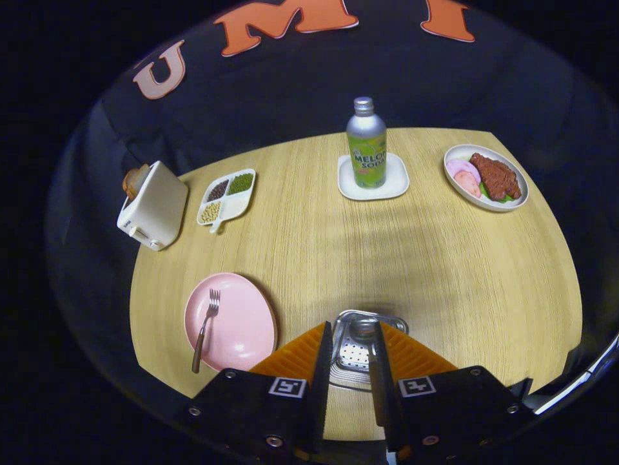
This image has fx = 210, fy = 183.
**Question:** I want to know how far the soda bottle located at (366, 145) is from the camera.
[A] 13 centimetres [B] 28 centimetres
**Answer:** B

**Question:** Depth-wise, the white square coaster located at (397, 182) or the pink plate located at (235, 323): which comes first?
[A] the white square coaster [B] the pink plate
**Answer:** B

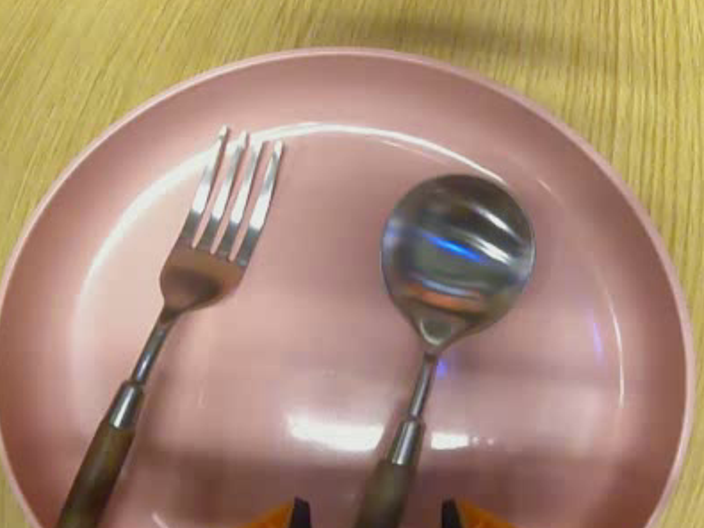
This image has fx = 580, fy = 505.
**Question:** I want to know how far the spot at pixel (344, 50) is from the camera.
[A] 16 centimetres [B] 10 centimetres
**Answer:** A

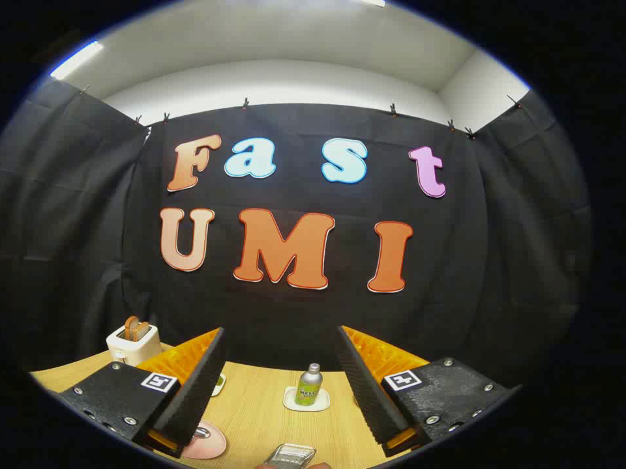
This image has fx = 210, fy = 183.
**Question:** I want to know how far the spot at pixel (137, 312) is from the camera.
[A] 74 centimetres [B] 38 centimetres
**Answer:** A

